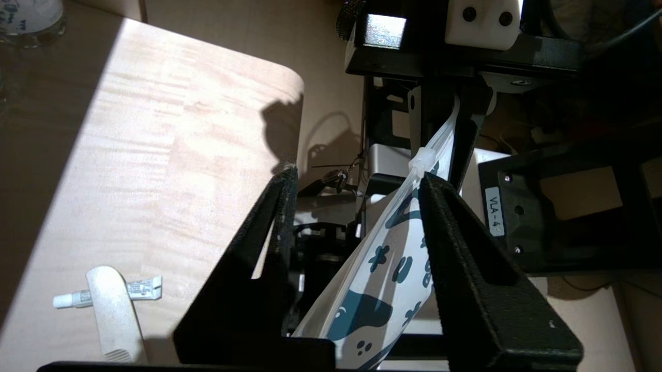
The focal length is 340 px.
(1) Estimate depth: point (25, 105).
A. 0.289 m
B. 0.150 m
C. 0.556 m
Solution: A.
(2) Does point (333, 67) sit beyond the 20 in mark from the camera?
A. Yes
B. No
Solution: A.
